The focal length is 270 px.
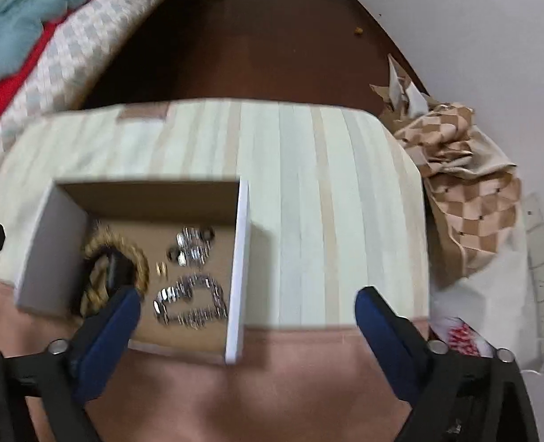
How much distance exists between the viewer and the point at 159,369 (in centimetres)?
19.2

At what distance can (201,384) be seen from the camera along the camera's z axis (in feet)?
0.621

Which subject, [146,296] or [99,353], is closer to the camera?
[99,353]

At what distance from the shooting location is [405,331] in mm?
82

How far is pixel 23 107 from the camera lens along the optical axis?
0.321 meters

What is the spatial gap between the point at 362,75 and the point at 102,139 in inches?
45.23

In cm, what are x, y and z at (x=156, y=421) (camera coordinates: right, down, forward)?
(-9.2, 17.2, 17.1)

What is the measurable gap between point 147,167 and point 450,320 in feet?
2.187

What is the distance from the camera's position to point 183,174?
27.4 cm

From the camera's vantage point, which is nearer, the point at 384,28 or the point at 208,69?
the point at 208,69

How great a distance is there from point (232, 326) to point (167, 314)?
0.096 meters

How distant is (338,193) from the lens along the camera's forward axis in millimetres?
266

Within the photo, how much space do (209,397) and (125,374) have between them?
0.077 m

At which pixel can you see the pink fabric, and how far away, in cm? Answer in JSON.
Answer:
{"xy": [249, 399], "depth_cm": 18.6}

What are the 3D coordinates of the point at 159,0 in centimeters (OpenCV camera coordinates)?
(-42.0, -87.0, 75.1)

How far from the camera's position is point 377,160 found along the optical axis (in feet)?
0.911

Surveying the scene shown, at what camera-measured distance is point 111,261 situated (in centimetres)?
19.5

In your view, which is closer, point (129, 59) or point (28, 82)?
point (28, 82)
